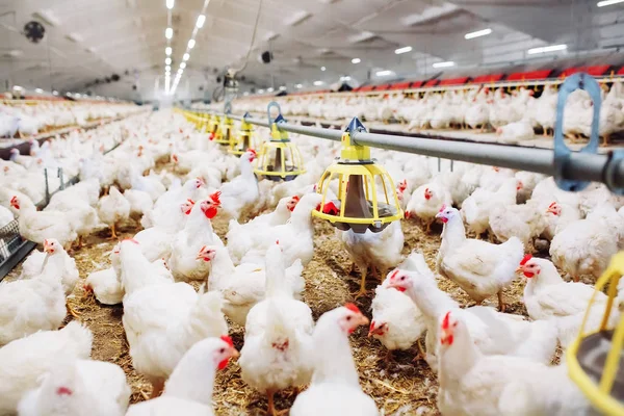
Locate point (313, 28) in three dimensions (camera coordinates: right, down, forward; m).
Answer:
(0.06, -7.02, 17.22)

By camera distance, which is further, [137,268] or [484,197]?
[484,197]

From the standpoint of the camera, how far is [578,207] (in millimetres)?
4512

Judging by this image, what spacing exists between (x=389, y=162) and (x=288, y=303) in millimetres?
4644

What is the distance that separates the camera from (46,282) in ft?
8.88

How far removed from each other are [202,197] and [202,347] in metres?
3.54

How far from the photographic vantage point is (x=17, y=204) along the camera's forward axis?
433 centimetres

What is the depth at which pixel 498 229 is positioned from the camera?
4.12 meters

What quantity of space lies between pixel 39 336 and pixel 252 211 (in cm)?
336

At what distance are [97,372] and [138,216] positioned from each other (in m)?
3.85

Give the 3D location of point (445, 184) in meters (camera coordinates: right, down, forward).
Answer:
(1.71, -0.30, 5.62)

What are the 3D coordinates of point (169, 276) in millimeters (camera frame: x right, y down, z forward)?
(-950, 453, 2922)

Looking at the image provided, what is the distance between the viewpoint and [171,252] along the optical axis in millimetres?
3596

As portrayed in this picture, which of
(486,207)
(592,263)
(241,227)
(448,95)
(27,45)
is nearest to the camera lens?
(592,263)

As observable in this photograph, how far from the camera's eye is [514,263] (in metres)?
2.97

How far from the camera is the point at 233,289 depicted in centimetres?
267

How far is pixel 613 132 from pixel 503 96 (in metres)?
4.38

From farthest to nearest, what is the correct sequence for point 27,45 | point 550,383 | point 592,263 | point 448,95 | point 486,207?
point 27,45
point 448,95
point 486,207
point 592,263
point 550,383

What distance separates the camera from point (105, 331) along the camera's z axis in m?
3.09

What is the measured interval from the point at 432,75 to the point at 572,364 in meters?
14.2

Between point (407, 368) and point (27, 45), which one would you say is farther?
point (27, 45)

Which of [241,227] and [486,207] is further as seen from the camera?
[486,207]

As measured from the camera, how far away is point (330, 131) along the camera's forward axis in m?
2.83
